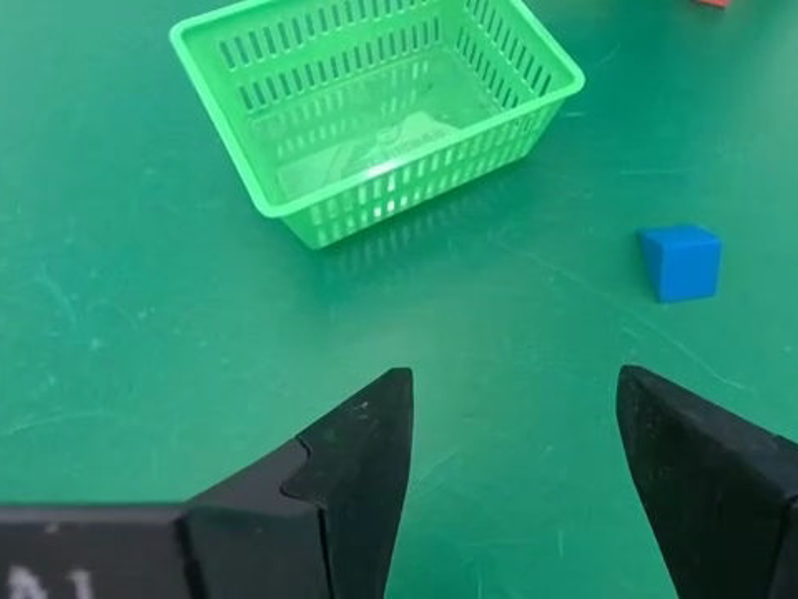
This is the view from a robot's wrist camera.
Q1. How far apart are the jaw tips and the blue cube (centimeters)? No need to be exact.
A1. roughly 17 cm

